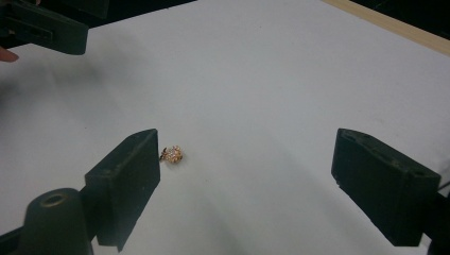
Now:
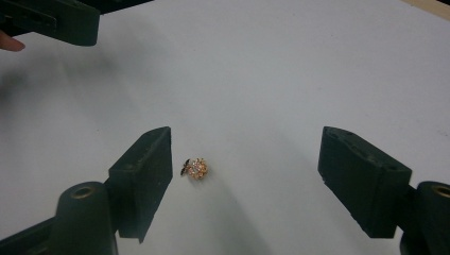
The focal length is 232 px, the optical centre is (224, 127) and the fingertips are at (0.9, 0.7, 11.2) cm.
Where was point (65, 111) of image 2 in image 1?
[54, 113]
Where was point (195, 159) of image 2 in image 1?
[171, 147]
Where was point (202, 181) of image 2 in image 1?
[177, 164]
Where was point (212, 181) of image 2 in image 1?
[188, 165]
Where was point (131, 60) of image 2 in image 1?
[115, 68]
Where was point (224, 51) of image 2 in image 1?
[200, 59]
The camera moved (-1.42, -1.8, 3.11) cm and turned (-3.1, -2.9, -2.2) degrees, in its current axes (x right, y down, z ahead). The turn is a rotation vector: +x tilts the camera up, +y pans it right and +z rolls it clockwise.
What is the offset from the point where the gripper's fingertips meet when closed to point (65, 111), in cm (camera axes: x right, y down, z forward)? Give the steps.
Same point in image 1: (54, 113)
Lens distortion: small
Corrected for the turn = (54, 113) rotated by (3.1, 2.9, 2.2) degrees = (71, 95)
Disparity in y = 95 − 111 = -16 px
Pixels from centre = 95 − 127 = -32 px
Depth = (focal length × move down − pixels from centre × move ahead) ÷ disparity = (232 × (-1.8) − (-32) × 3.11) ÷ (-16) = (-417.6 − (-99.52)) ÷ (-16) = -318.08 ÷ (-16) = 19.9 cm
Right of the camera ≈ -13.8 cm
Down from the camera ≈ -1.4 cm
From the fingertips = (right, down, depth) − fingertips = (-13.8, -1.4, 19.9) − (0.9, 0.7, 11.2) = (-14.7, -2.1, 8.7) cm
Between the fingers? no
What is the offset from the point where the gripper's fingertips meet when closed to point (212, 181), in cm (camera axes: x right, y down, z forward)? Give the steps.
Same point in image 1: (188, 165)
Lens distortion: small
Corrected for the turn = (188, 165) rotated by (3.1, 2.9, 2.2) degrees = (199, 151)
Disparity in y = 151 − 181 = -30 px
Pixels from centre = 151 − 127 = 24 px
Depth = (focal length × move down − pixels from centre × move ahead) ÷ disparity = (232 × (-1.8) − 24 × 3.11) ÷ (-30) = (-417.6 − 74.64) ÷ (-30) = -492.24 ÷ (-30) = 16.4 cm
Right of the camera = (x − centre x) × depth ÷ focal length = (212 − 224) × 16.4 ÷ 232 = -0.8 cm
Down from the camera = (y − centre y) × depth ÷ focal length = (181 − 127) × 16.4 ÷ 232 = 3.8 cm
From the fingertips = (right, down, depth) − fingertips = (-0.8, 3.8, 16.4) − (0.9, 0.7, 11.2) = (-1.7, 3.1, 5.2) cm
Between the fingers? no
